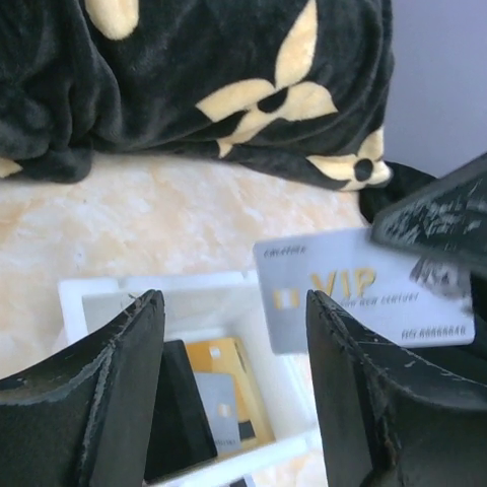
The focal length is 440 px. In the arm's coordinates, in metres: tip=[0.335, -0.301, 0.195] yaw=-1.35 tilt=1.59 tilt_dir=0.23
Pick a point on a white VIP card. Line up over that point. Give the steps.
White VIP card: at (405, 294)
Going straight down, the gripper lands at: (95, 447)
Error right in the picture ≈ 0.075 m
Error up in the picture ≈ 0.020 m
Picture right, in the arm's axes = (cos(yaw), sin(yaw)) = (cos(-1.35), sin(-1.35)) = (0.219, -0.976)
Picture up, in the arm's axes = (-sin(yaw), cos(yaw)) = (0.976, 0.219)
Move = error right × picture right + error up × picture up = 0.075 × (0.219, -0.976) + 0.020 × (0.976, 0.219) = (0.036, -0.069) m
Target = tip + move = (0.335, -0.301) + (0.036, -0.069) = (0.371, -0.370) m
Distance to move = √(0.036² + (-0.069)²) = 0.078 m
Lined up to begin with (within 0.02 m)? 0.078 ≥ 0.02, so no
